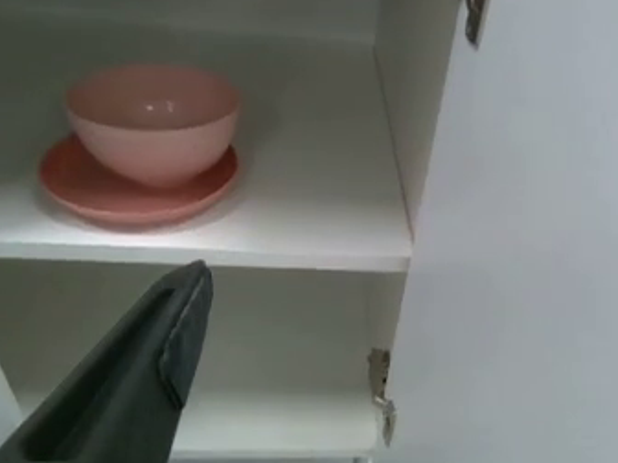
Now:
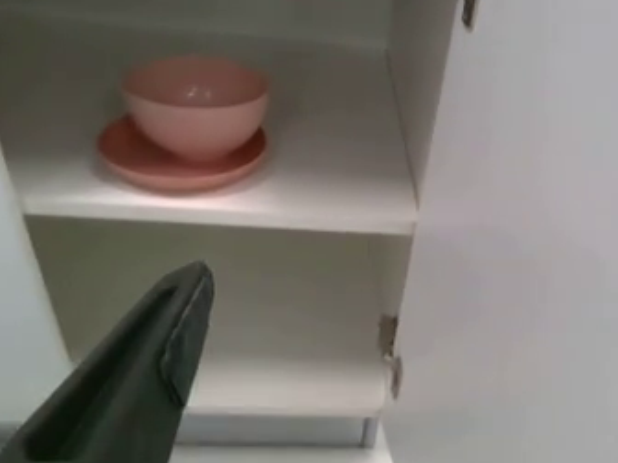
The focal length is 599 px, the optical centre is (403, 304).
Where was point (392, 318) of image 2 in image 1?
[383, 353]
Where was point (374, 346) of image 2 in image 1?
[364, 384]
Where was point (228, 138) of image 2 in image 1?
[193, 162]
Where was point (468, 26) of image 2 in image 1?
[472, 42]
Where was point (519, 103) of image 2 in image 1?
[541, 149]
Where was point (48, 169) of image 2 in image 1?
out of view
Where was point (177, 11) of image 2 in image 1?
[141, 3]
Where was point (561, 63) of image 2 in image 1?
[602, 108]
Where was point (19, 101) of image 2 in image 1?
out of view
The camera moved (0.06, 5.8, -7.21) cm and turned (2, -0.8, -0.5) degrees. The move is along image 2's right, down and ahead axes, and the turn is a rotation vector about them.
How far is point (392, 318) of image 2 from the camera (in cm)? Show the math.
Same point in image 1: (383, 353)
Lens distortion: small
Corrected for the turn = (383, 353) rotated by (-2, 0.8, 0.5) degrees = (391, 374)
Parallax in y = 374 - 318 = 56 px
Pixels from centre = 374 - 304 = 70 px
Depth = (focal length * move down - pixels from centre * move ahead) / parallax = (599 * 5.8 - 70 * (-7.21)) / 56 = (3474.2 - (-504.7)) / 56 = 3978.9 / 56 = 71.1 cm
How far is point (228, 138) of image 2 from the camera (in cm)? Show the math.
Same point in image 1: (193, 162)
Lens distortion: small
Corrected for the turn = (193, 162) rotated by (-2, 0.8, 0.5) degrees = (205, 183)
Parallax in y = 183 - 138 = 45 px
Pixels from centre = 183 - 304 = -121 px
Depth = (focal length * move down - pixels from centre * move ahead) / parallax = (599 * 5.8 - (-121) * (-7.21)) / 45 = (3474.2 - 872.41) / 45 = 2601.79 / 45 = 57.8 cm
